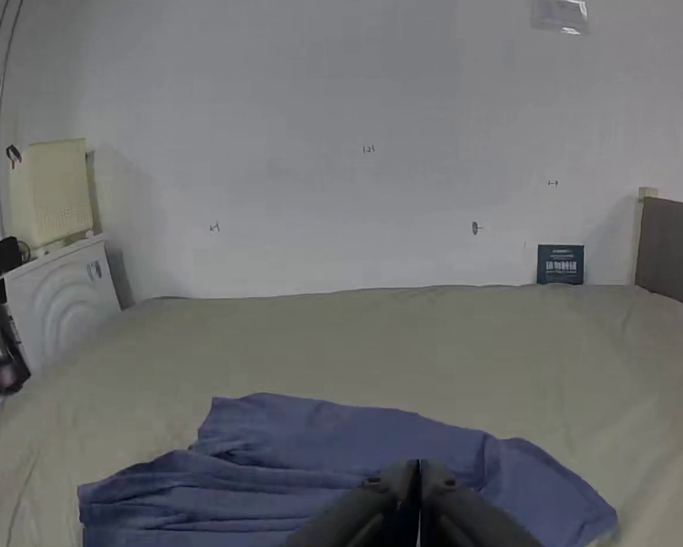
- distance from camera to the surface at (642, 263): 0.767 metres
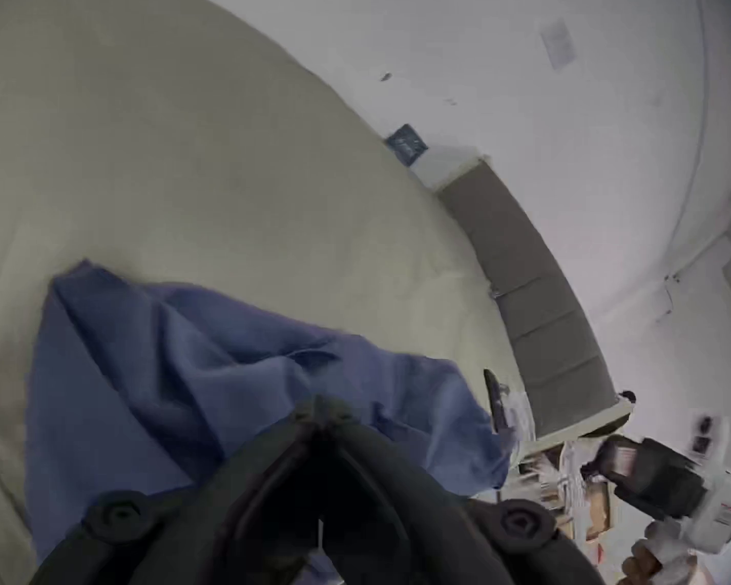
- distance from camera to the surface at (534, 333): 0.853 metres
